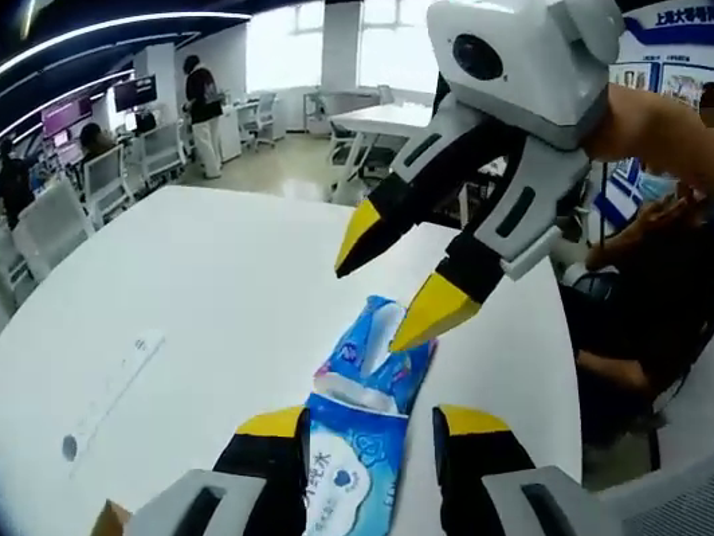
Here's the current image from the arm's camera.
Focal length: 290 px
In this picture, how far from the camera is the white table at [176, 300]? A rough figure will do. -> ~390 millimetres
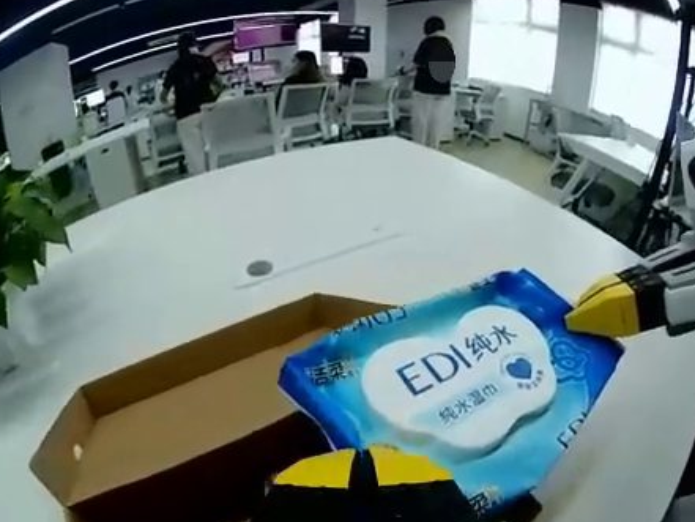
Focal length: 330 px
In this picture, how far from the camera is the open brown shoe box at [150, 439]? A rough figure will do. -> ~208 millimetres
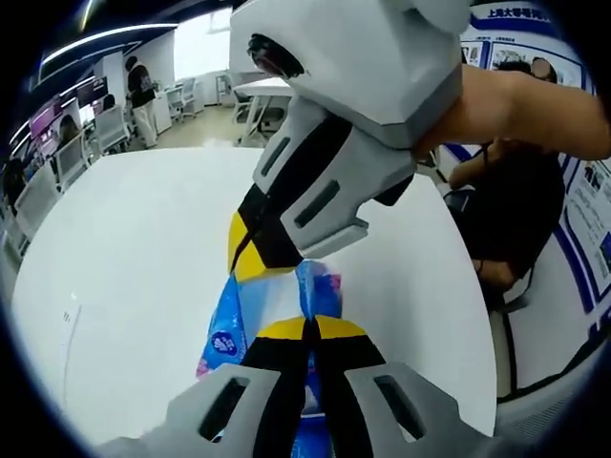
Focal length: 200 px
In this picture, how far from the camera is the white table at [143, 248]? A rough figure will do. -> ~207 millimetres
